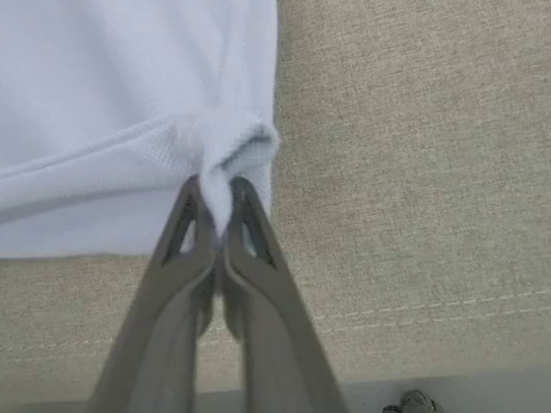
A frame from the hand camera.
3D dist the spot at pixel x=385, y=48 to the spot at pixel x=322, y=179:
5.5 cm
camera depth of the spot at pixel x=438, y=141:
18.5 cm
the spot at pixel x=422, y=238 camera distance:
18.5 cm
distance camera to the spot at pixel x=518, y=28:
18.6 cm
